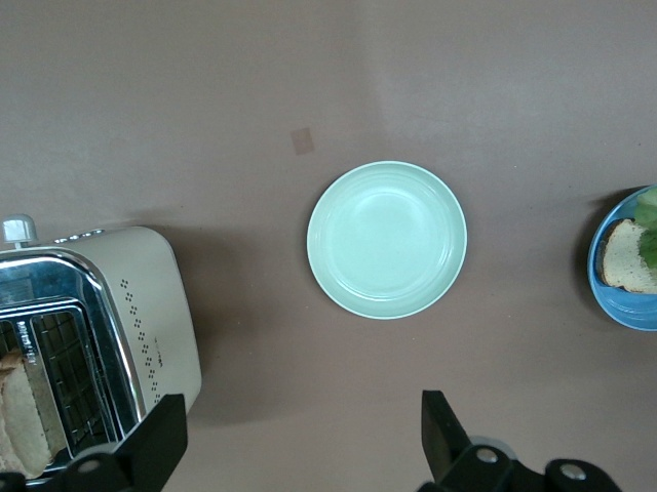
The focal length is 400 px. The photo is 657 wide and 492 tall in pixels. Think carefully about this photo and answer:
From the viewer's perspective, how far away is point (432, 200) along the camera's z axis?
19.69 inches

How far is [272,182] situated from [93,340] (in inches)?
10.34

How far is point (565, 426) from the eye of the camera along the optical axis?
581 millimetres

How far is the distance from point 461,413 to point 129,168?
0.558 m

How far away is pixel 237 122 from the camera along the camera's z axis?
0.485m

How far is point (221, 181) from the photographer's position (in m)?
0.497

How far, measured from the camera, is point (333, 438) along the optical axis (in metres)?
0.570

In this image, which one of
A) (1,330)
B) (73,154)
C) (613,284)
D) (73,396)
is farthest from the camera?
(613,284)

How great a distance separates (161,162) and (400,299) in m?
0.348

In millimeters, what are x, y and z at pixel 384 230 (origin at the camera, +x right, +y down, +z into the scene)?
(67, -26, 510)

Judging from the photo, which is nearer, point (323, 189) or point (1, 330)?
point (1, 330)

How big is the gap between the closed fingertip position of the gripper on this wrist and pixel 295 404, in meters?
0.425

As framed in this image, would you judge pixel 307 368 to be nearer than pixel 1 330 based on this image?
No

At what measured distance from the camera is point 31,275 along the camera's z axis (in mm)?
325

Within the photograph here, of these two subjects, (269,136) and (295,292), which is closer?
(269,136)

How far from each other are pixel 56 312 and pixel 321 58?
0.385 meters

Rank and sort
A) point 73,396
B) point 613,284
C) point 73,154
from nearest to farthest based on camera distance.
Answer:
point 73,396, point 73,154, point 613,284

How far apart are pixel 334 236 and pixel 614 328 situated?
41.8cm

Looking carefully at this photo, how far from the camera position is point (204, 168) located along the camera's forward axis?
49.3cm

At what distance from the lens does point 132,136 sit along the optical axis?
1.584ft

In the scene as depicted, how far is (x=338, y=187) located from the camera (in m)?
0.490

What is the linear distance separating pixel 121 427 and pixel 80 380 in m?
0.065

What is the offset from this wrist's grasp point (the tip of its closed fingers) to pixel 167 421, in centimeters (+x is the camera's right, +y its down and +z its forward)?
(-4.5, -0.4, -3.1)

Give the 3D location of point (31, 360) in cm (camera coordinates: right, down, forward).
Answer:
(-25.9, 9.5, 34.0)

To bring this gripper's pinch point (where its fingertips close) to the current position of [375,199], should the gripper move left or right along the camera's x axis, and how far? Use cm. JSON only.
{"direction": "right", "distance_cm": 6.5}

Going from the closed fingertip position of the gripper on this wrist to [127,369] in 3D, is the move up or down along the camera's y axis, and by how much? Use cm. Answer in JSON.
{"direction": "down", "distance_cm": 4.4}

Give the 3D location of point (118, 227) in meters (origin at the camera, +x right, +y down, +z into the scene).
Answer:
(-0.271, -0.029, 0.502)
